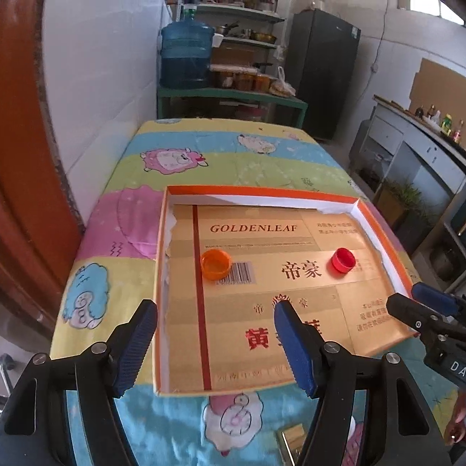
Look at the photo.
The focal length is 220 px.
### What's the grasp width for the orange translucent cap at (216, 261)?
30 millimeters

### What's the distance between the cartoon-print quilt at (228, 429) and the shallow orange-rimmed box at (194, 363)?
64 millimeters

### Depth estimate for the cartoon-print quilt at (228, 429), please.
128 millimeters

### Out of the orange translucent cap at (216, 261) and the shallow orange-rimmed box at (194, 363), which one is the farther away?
the orange translucent cap

